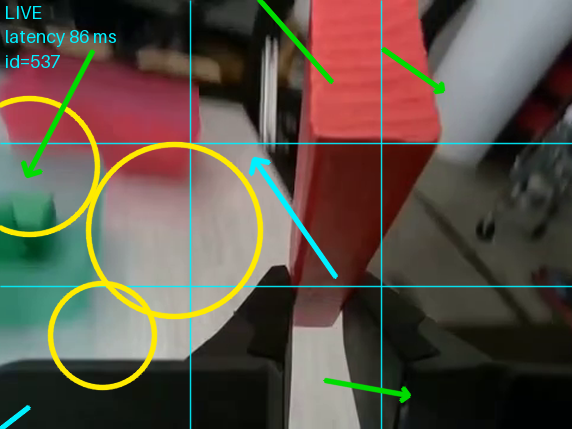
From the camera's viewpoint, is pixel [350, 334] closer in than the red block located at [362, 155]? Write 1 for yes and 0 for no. 0
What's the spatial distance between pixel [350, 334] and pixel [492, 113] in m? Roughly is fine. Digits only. 3.3
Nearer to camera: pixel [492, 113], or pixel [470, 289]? pixel [470, 289]
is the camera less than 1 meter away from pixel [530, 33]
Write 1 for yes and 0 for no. 0
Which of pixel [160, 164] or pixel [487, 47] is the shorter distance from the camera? pixel [160, 164]
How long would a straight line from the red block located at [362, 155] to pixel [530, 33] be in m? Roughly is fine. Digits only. 3.2
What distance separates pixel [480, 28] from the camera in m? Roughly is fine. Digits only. 2.7
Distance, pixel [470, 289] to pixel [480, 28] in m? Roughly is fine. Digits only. 1.9
